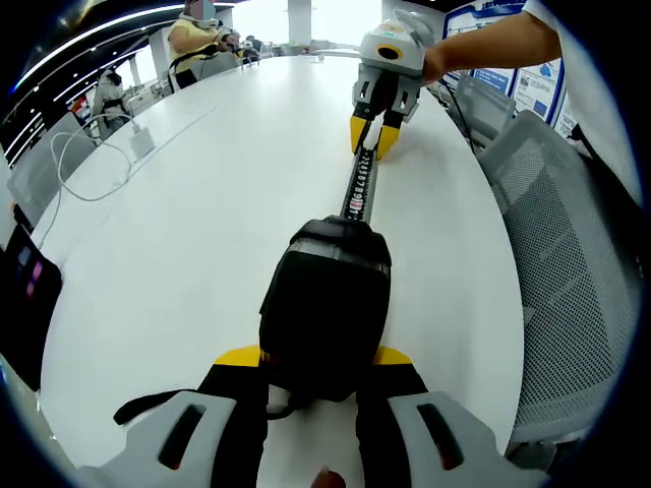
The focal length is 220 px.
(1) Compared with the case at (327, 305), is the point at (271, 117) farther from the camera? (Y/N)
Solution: Y
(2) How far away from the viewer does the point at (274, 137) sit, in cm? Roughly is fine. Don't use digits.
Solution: thirty centimetres
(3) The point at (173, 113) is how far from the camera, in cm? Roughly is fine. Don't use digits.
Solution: forty-six centimetres
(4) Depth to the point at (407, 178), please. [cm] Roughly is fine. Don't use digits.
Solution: twenty-four centimetres
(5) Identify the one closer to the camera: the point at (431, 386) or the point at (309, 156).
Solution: the point at (431, 386)
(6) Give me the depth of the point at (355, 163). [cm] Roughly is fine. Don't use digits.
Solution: twenty-three centimetres
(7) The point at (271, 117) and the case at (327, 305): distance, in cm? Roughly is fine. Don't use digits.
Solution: forty centimetres
